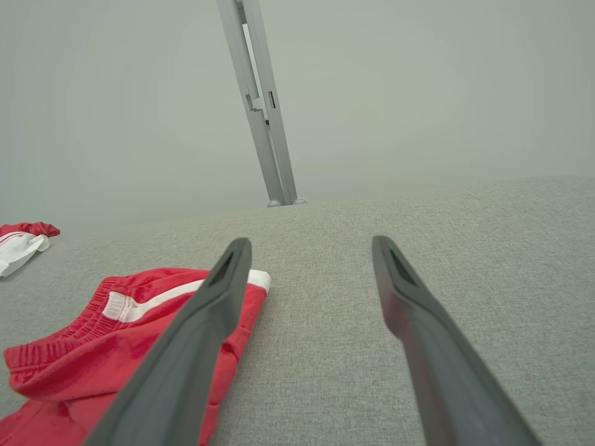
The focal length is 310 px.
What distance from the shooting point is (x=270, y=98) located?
668 mm

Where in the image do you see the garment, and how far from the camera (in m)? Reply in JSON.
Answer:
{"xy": [109, 347], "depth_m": 0.201}

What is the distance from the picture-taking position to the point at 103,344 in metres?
0.20

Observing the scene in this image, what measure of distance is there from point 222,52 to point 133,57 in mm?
201

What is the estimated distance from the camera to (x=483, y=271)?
27.2cm

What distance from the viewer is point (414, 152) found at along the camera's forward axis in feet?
2.27

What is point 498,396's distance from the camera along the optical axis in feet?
0.18

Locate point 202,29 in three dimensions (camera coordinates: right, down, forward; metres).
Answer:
(-0.195, -0.398, 0.620)

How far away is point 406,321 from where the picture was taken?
7.8 centimetres

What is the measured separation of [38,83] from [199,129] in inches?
15.66

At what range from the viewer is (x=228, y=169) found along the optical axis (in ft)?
2.53

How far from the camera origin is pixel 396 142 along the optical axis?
26.99 inches

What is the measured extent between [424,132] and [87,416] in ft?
2.33

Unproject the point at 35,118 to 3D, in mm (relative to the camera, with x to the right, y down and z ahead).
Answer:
(-656, -262, 748)

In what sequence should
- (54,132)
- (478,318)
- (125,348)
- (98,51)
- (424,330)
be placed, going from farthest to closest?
(54,132) > (98,51) > (478,318) > (125,348) > (424,330)

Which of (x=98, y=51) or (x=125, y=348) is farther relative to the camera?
(x=98, y=51)

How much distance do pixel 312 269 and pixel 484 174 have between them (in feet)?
1.95

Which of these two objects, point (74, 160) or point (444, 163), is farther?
point (74, 160)
